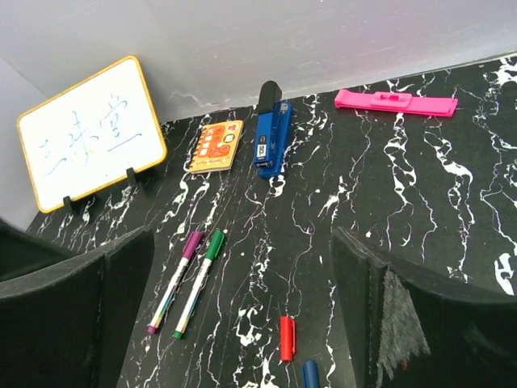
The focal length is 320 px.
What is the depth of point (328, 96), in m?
0.503
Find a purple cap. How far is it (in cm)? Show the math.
Pixel: (195, 238)
Opposite edges: (185, 257), (198, 231)
Span in the image = √((198 - 185)² + (257 - 231)²) = 29 px
Actual span ≈ 3.9 cm
Depth = focal length · actual span / span in the image = 320 · 3.9 / 29 = 43.0 cm
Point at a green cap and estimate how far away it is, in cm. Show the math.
Pixel: (218, 238)
Opposite edges: (209, 258), (221, 232)
Span in the image = √((221 - 209)² + (258 - 232)²) = 29 px
Actual span ≈ 3.8 cm
Depth = focal length · actual span / span in the image = 320 · 3.8 / 29 = 41.9 cm
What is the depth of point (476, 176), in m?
0.336
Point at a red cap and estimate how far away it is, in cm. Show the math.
Pixel: (287, 327)
Opposite edges: (287, 317), (287, 361)
Span in the image = 361 - 317 = 44 px
Actual span ≈ 4.1 cm
Depth = focal length · actual span / span in the image = 320 · 4.1 / 44 = 29.8 cm
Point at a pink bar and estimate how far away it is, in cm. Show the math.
Pixel: (405, 103)
Opposite edges: (336, 96), (455, 107)
Span in the image = √((455 - 336)² + (107 - 96)²) = 120 px
Actual span ≈ 15.7 cm
Depth = focal length · actual span / span in the image = 320 · 15.7 / 120 = 41.9 cm
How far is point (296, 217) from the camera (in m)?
0.401
